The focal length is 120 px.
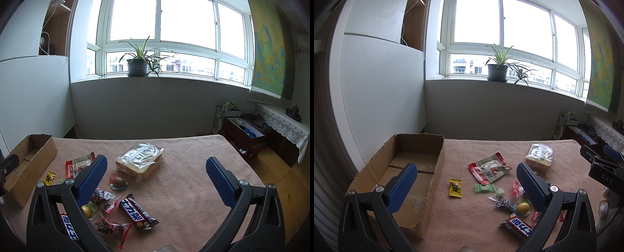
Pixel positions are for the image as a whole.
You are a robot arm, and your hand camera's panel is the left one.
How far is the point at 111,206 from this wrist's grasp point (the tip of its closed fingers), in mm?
143

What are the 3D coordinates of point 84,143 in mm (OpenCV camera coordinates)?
(-249, 75, 361)

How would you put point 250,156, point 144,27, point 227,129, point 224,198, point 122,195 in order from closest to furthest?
point 224,198 < point 122,195 < point 250,156 < point 227,129 < point 144,27

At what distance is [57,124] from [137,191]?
0.661m

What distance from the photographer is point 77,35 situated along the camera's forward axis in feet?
1.924

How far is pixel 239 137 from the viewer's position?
0.613 meters

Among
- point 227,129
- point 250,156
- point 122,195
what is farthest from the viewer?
point 227,129

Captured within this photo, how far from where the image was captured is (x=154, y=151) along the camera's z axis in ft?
0.966

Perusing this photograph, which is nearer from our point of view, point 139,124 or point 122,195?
point 122,195

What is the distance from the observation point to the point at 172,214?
0.171 metres

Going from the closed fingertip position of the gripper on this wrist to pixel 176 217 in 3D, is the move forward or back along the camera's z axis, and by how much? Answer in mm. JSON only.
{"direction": "forward", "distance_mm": 35}

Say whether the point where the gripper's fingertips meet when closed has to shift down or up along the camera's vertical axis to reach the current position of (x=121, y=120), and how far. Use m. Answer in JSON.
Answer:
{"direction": "up", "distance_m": 0.049}

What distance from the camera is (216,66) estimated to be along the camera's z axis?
1432 millimetres

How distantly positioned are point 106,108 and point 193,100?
24.46 inches

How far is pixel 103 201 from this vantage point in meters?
0.166

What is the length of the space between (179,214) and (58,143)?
0.456m

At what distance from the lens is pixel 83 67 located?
821 millimetres

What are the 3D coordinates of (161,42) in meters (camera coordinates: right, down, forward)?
(0.078, -1.006, 1.261)

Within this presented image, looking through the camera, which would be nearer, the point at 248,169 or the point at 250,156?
the point at 248,169

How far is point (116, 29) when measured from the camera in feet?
3.667

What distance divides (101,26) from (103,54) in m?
0.418

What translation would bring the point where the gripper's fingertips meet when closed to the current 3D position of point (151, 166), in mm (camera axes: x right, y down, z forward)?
(-12, 64, 132)

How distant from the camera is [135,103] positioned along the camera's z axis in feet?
2.570

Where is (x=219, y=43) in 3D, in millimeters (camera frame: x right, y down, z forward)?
(937, -1162, 1276)

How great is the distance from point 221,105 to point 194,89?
0.894 feet

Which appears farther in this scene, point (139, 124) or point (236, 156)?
point (139, 124)

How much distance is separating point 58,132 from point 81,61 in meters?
0.609
